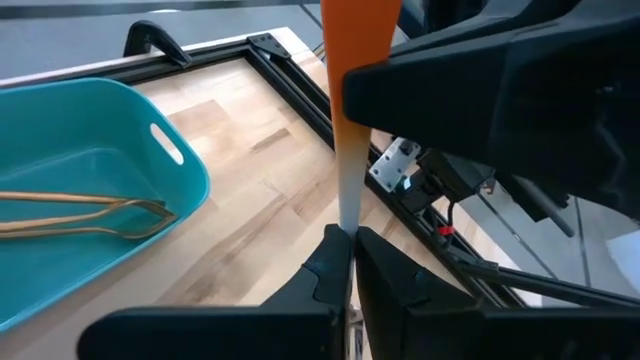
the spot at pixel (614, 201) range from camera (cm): 7
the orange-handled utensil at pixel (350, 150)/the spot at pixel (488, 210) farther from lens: spot at pixel (488, 210)
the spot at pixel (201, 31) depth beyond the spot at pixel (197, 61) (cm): 159
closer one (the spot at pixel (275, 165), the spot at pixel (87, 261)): spot at pixel (87, 261)
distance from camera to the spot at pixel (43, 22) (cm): 144
